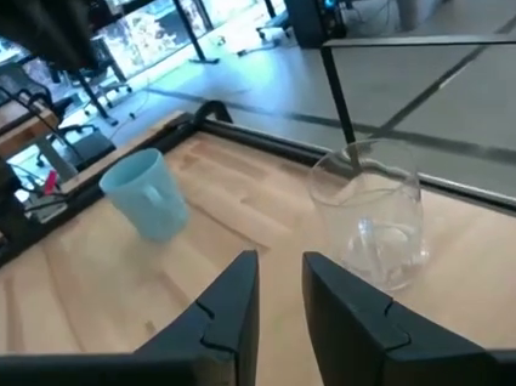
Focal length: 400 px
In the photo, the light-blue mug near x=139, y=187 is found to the left of the gripper.
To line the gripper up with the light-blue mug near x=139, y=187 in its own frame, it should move 14.7 cm left and 9.8 cm down.
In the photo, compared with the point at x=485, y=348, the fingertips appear higher.
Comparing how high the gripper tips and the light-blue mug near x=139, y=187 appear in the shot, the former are lower.
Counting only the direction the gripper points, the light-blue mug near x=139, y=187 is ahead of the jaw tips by 35.6 cm.
